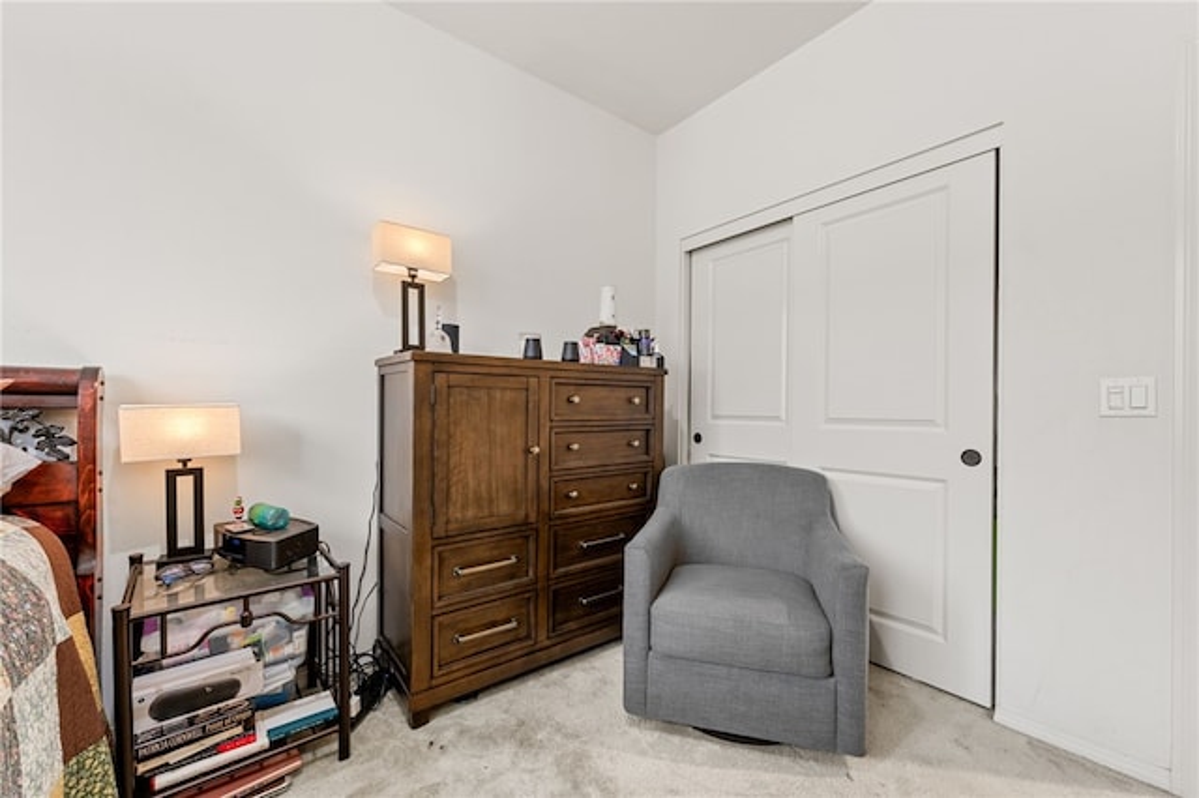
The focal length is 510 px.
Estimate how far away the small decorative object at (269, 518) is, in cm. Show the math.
Endpoints: (247, 512), (289, 523)
True size ≈ 13.8 cm
Apparent size = sqrt((289 - 247)^2 + (523 - 512)^2) = 43 px
Distance = focal length * true size / apparent size = 510 * 13.8 / 43 = 163.7 cm
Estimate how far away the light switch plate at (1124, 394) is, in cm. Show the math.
Endpoints: (1100, 397), (1156, 397)
True size ≈ 16.5 cm
Apparent size = 1156 - 1100 = 56 px
Distance = focal length * true size / apparent size = 510 * 16.5 / 56 = 150.3 cm
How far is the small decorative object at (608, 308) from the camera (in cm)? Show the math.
Endpoints: (607, 285), (607, 326)
True size ≈ 19.9 cm
Apparent size = 326 - 285 = 41 px
Distance = focal length * true size / apparent size = 510 * 19.9 / 41 = 247.5 cm
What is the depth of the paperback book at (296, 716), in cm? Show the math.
Endpoints: (256, 729), (336, 703)
True size ≈ 25.1 cm
Apparent size = sqrt((336 - 256)^2 + (729 - 703)^2) = 84 px
Distance = focal length * true size / apparent size = 510 * 25.1 / 84 = 152.4 cm
